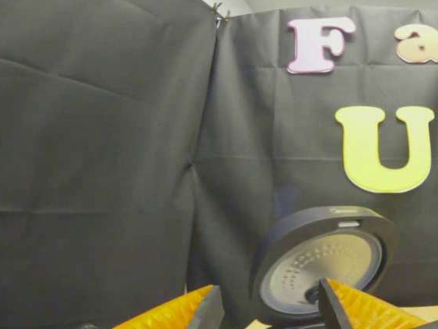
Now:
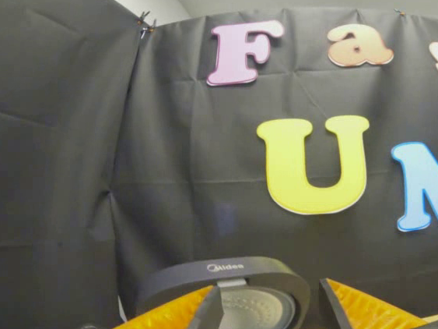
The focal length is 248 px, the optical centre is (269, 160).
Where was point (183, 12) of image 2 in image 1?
[246, 6]
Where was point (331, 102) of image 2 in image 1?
[400, 94]
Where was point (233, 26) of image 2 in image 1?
[307, 21]
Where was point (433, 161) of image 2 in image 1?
out of view
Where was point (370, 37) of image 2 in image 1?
[433, 37]
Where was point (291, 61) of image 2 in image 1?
[363, 55]
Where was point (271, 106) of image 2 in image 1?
[347, 94]
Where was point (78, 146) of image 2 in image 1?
[165, 121]
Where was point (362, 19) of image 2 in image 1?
[423, 20]
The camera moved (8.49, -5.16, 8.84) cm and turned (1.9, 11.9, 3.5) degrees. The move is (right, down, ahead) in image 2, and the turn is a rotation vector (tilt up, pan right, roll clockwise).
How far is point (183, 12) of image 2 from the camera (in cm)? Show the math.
Match in image 1: (246, 6)
Lens distortion: too large to triangulate
Estimated depth ≈ 224.7 cm
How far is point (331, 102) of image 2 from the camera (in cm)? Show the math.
Match in image 1: (400, 94)
Lens distortion: too large to triangulate
Estimated depth ≈ 78.7 cm
